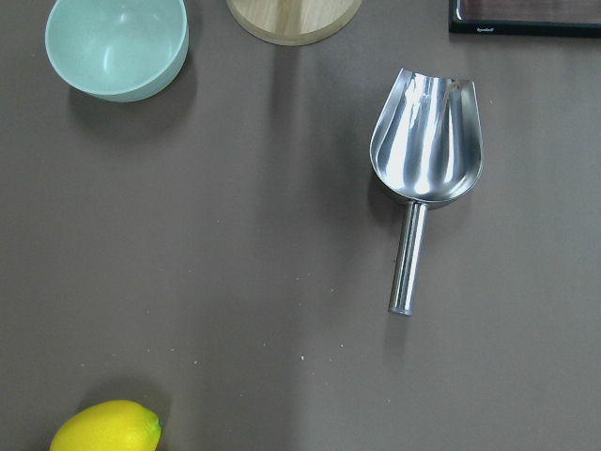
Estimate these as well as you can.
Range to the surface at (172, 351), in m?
The surface at (172, 351) sits 0.396 m from the camera.
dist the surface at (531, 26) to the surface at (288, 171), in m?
From the surface at (531, 26) to the surface at (288, 171) it is 0.274 m.
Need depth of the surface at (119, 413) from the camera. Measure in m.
From the look of it, the surface at (119, 413) is 0.347 m from the camera.
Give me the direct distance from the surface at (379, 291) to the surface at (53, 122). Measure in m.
The real-world distance between the surface at (379, 291) and the surface at (53, 122) is approximately 0.371 m.
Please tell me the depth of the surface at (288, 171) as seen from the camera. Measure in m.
Measured from the camera, the surface at (288, 171) is 0.422 m away.
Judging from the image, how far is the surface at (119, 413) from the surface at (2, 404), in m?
The Euclidean distance from the surface at (119, 413) to the surface at (2, 404) measures 0.140 m.
